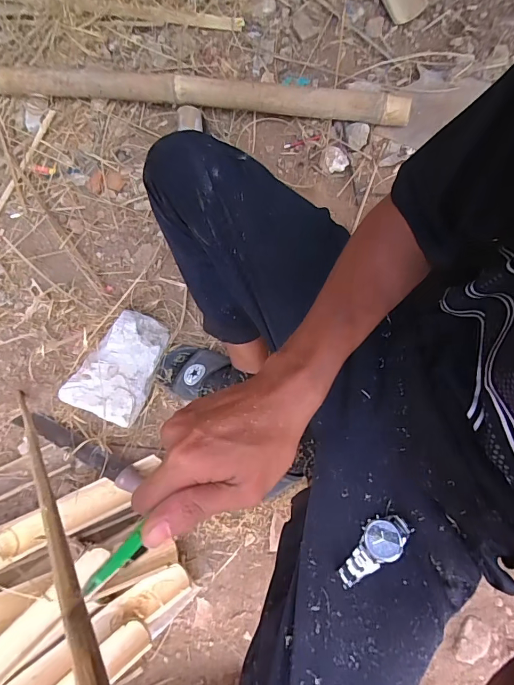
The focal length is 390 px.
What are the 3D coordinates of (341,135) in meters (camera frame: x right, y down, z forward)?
(0.192, -0.466, 0.836)

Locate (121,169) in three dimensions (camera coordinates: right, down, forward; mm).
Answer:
(-303, -401, 899)

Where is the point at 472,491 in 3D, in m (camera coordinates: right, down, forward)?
(0.199, 0.134, 0.355)

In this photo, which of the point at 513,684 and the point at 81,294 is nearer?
the point at 513,684

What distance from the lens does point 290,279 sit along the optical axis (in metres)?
0.43

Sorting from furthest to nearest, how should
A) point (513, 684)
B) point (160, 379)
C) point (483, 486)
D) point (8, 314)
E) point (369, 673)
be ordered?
point (8, 314) > point (160, 379) > point (369, 673) > point (483, 486) > point (513, 684)

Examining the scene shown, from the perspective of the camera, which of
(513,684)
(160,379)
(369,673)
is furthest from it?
(160,379)

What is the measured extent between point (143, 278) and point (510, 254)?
2.316ft

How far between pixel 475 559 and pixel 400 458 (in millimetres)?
125

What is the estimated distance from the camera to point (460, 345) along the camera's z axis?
36.8 centimetres

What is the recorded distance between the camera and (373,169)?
0.83m

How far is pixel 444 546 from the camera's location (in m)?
0.40

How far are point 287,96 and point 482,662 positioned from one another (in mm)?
1116

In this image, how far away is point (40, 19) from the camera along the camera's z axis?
970 millimetres

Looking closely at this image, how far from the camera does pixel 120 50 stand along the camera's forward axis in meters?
0.96

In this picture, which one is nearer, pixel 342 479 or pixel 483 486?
pixel 483 486

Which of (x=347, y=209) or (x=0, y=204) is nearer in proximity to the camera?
(x=347, y=209)

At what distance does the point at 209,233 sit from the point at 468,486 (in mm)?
370

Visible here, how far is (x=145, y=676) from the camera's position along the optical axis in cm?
73.8

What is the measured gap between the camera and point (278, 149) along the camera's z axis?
0.87 m

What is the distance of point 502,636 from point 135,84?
4.207 feet

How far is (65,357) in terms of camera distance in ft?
2.72

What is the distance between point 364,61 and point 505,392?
0.91m
